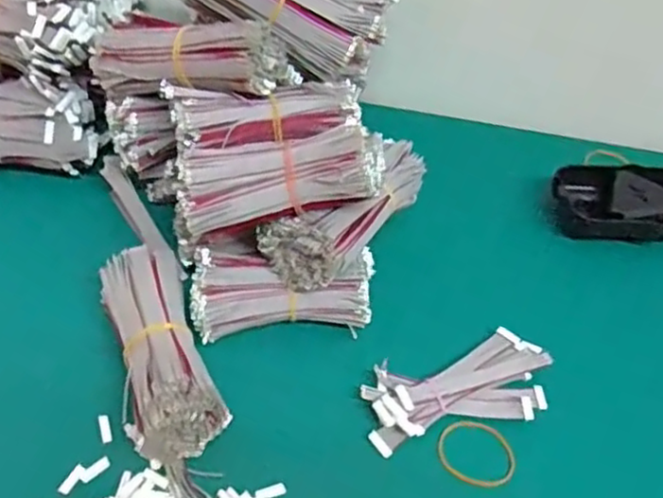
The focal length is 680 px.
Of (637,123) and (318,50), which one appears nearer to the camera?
(318,50)

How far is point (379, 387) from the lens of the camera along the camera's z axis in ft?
1.155

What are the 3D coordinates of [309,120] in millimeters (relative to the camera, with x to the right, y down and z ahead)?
(-12, -68, 360)

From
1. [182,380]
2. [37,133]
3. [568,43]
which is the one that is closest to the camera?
[182,380]

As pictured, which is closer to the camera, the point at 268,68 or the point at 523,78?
the point at 268,68

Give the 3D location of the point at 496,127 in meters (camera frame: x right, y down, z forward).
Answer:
(0.132, -0.098, 0.549)

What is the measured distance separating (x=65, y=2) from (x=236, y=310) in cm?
21.8

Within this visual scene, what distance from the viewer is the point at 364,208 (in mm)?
353

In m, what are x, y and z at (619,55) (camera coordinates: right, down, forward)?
(0.222, -0.149, 0.525)

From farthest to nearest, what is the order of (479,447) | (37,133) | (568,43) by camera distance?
(568,43), (37,133), (479,447)

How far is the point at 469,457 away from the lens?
34.0 centimetres

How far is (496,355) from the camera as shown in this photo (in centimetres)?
37.1

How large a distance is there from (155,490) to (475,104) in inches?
14.93

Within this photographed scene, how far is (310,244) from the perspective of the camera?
0.337 metres

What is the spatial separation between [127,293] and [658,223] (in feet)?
1.076

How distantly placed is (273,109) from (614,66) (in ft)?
1.014

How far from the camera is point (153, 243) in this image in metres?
0.410

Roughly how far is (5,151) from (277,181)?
0.646ft

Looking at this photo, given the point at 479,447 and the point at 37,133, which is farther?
the point at 37,133

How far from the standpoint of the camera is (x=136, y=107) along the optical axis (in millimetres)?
379

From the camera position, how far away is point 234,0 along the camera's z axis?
1.121ft

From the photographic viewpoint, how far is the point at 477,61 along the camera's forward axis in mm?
537

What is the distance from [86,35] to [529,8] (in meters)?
0.327
